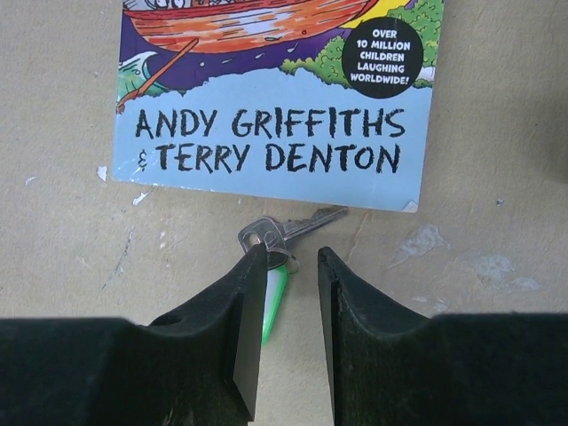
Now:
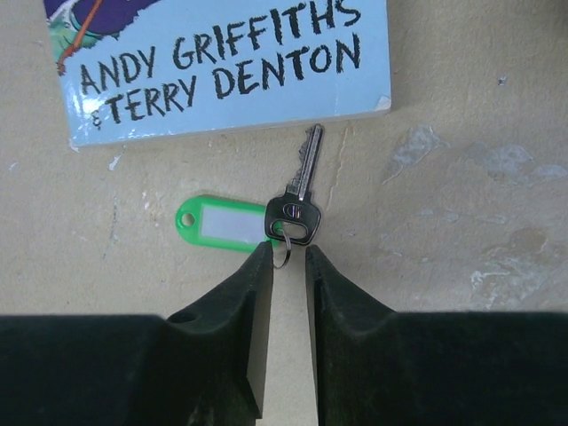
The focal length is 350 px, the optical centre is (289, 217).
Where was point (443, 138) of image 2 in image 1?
[446, 238]
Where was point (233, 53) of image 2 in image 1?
[289, 134]
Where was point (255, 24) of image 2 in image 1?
[313, 115]
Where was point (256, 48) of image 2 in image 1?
[310, 135]
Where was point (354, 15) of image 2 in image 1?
[399, 130]
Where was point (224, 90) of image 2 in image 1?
[273, 164]
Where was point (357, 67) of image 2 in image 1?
[394, 171]
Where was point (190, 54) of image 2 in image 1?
[249, 125]
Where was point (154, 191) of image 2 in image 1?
[174, 233]
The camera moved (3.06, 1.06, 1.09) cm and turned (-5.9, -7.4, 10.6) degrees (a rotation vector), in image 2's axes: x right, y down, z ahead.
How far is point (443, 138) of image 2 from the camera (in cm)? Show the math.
Match in image 1: (446, 238)
Lens distortion: small
Corrected for the turn = (446, 238) rotated by (5.9, 7.4, -10.6) degrees = (502, 166)
Disparity in x = 502 - 443 = 59 px
Pixels from centre = 502 - 289 = 213 px
Depth = (focal length × move right - pixels from centre × move ahead) / disparity = (350 × 3.06 - 213 × 1.09) / 59 = (1071 - 232.17) / 59 = 838.83 / 59 = 14.2 cm
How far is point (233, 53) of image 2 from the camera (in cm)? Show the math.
Match in image 1: (289, 134)
Lens distortion: small
Corrected for the turn = (289, 134) rotated by (5.9, 7.4, -10.6) degrees = (316, 92)
Disparity in x = 316 - 233 = 83 px
Pixels from centre = 316 - 289 = 27 px
Depth = (focal length × move right - pixels from centre × move ahead) / disparity = (350 × 3.06 - 27 × 1.09) / 83 = (1071 - 29.43) / 83 = 1041.57 / 83 = 12.5 cm
